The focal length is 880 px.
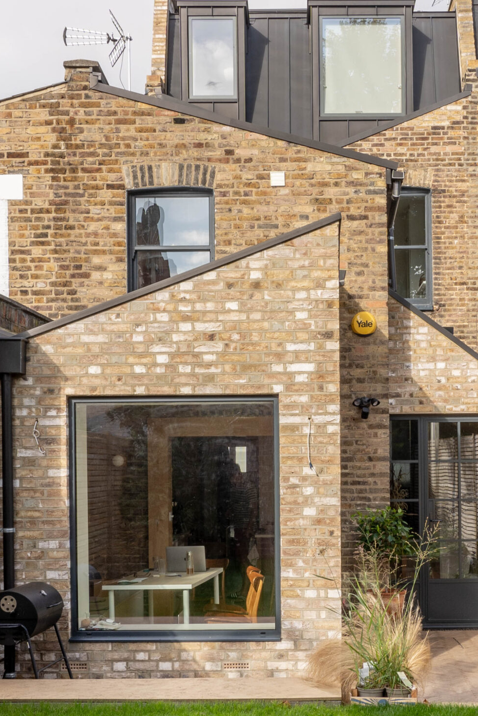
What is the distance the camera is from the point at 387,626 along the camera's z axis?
22.2ft

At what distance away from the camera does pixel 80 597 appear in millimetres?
7918

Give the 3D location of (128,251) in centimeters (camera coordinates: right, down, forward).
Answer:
(-122, -118, 987)

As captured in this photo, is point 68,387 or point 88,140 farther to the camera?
point 88,140

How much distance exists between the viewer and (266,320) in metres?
7.75

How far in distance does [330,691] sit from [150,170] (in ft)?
19.1

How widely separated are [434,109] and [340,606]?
910 centimetres

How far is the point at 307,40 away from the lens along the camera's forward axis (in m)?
15.6

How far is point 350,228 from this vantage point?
9542 mm

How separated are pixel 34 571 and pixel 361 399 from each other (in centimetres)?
388

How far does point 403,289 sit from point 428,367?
370cm

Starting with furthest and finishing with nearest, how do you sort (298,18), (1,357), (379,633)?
(298,18), (1,357), (379,633)

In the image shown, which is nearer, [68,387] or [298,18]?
[68,387]

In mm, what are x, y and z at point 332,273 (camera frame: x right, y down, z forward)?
(828, -743, 7720)

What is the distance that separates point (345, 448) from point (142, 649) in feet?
10.7

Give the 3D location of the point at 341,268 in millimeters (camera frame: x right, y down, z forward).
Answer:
(1133, -983, 9655)

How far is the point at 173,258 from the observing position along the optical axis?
992cm

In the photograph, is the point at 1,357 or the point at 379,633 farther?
the point at 1,357

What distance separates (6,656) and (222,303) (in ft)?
11.4

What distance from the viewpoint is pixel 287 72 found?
15411 mm

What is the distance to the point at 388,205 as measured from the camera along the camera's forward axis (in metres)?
10.4

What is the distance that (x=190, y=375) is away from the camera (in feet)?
25.7

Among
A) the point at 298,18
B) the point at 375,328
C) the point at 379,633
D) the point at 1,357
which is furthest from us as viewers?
the point at 298,18
